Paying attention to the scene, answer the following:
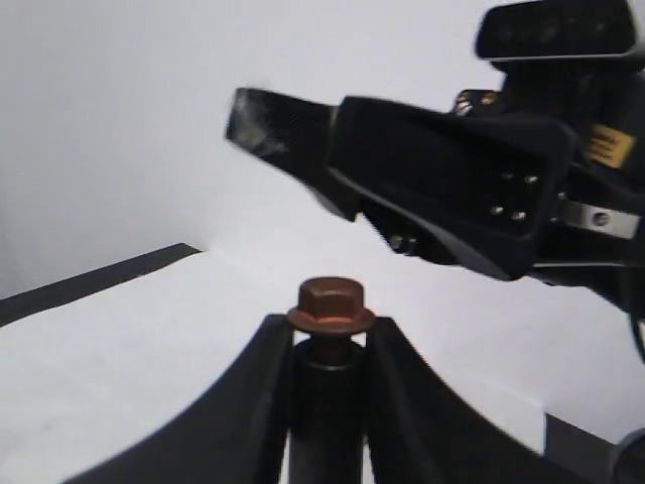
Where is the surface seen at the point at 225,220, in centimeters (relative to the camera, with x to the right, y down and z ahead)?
(-16.9, 0.0, 85.8)

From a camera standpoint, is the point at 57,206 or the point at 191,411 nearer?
the point at 191,411

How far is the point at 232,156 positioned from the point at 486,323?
470 mm

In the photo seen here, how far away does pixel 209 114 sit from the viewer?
81.8cm

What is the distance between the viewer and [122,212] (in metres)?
0.95

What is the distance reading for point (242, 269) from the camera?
0.86 metres

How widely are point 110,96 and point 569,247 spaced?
35.15 inches

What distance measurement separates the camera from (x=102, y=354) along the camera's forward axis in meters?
0.58

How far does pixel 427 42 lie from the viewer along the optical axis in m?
0.64

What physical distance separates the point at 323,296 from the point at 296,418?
2.6cm

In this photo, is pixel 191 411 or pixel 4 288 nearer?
pixel 191 411

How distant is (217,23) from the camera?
2.512ft

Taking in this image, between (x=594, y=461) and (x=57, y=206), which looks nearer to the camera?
(x=594, y=461)

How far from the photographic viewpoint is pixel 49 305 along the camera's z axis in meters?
0.64

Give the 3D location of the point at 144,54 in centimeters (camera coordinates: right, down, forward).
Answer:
(-30.0, -27.8, 84.2)

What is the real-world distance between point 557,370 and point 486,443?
0.70m

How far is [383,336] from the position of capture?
0.10 metres
